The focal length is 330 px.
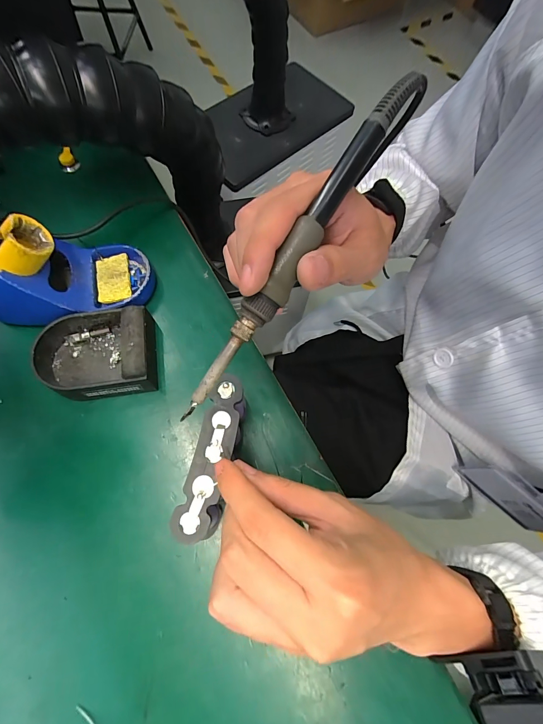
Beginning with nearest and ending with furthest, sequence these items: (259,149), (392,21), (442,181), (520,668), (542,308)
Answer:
(520,668) → (542,308) → (442,181) → (259,149) → (392,21)

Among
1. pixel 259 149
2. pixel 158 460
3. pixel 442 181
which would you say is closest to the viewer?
pixel 158 460

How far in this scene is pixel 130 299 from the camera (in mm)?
320

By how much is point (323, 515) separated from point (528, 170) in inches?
10.54

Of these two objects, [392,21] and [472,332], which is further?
[392,21]

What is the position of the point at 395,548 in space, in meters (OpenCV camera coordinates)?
(0.066, 0.100, 0.175)

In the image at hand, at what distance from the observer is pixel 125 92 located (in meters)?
0.315

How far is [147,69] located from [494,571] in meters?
0.515

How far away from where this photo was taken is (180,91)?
365 millimetres

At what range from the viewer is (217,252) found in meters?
0.711

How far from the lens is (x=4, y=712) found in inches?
8.63

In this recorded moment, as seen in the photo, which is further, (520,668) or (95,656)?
(95,656)

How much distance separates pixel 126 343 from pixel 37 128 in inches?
8.13

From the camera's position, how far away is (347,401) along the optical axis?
0.395 meters

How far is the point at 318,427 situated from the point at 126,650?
25.9cm

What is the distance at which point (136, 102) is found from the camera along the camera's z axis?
1.067 ft

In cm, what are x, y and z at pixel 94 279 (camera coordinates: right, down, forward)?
(-18.0, -8.3, 33.1)

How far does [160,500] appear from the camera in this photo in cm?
27.2

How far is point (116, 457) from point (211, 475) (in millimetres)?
126

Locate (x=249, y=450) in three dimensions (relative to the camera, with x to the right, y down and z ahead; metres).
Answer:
(-0.020, 0.079, 0.292)

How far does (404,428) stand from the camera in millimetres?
375

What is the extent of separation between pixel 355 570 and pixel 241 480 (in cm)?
6.7

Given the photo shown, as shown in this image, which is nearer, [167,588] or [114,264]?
[167,588]
